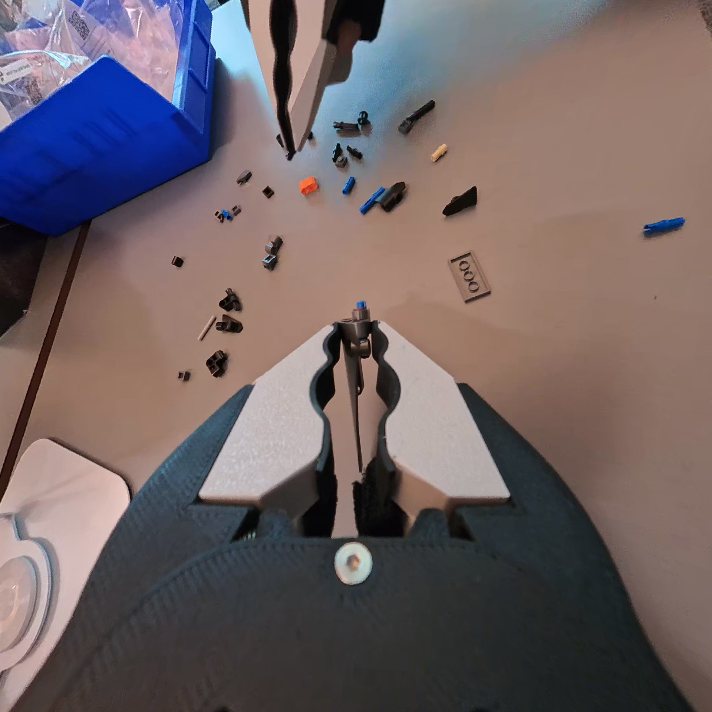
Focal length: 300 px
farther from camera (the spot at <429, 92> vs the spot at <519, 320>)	spot at <429, 92>
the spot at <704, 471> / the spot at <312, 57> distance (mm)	299
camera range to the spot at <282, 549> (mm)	51
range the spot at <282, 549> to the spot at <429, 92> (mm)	321
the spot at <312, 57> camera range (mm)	184
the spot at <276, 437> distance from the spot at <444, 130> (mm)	259
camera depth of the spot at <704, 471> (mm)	130
